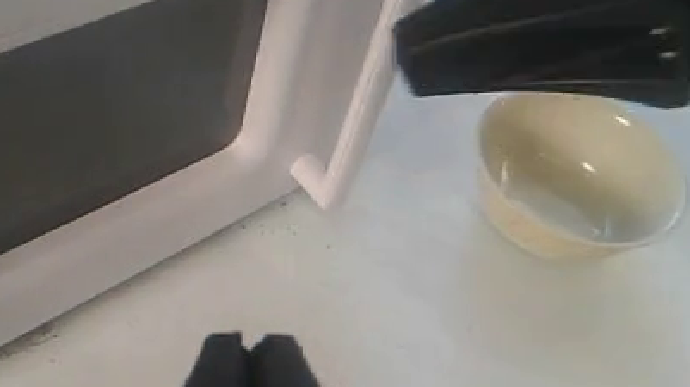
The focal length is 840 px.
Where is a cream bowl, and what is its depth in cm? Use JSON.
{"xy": [580, 181], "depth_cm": 57.3}
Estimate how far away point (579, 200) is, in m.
0.568
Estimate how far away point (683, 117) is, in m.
0.651
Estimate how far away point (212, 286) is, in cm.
49.3
